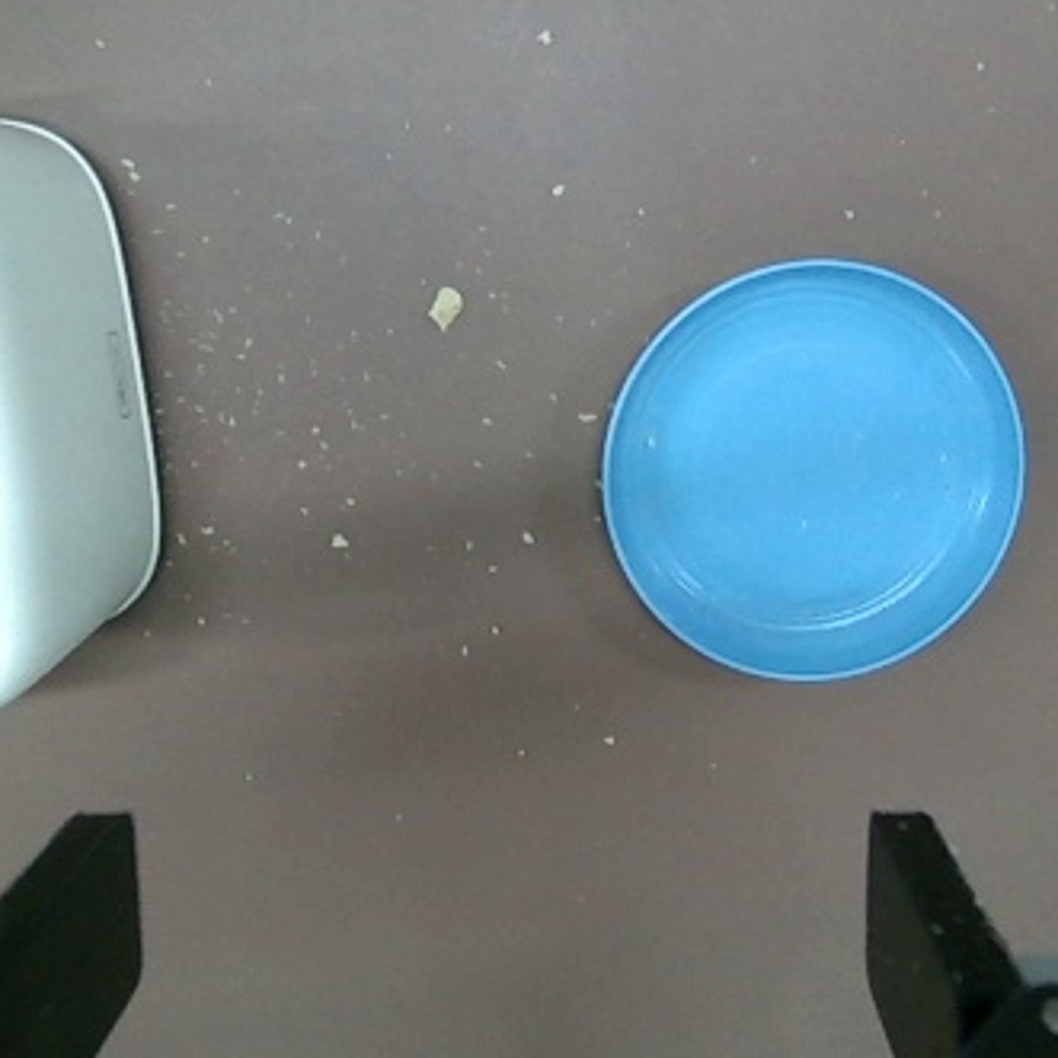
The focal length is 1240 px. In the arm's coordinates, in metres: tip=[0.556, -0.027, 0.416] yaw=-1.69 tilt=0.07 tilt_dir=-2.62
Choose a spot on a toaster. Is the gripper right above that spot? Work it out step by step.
Toaster: at (4, 385)
Going straight down, the gripper lands at: (527, 373)
Offset right in the image ≈ -0.179 m
Offset up in the image ≈ 0.023 m
Image right, in the arm's axes = (cos(yaw), sin(yaw)) = (cos(-1.69), sin(-1.69)) = (-0.119, -0.993)
Image up, in the arm's axes = (-sin(yaw), cos(yaw)) = (0.993, -0.119)
Move = offset right * image right + offset up * image up = -0.179 * (-0.119, -0.993) + 0.023 * (0.993, -0.119) = (0.044, 0.175) m
Target = tip + move = (0.556, -0.027) + (0.044, 0.175) = (0.600, 0.148) m
Length of the move = sqrt(0.044^2 + 0.175^2) = 0.180 m
Lined up (within 0.02 m)? 0.180 >= 0.02, so no
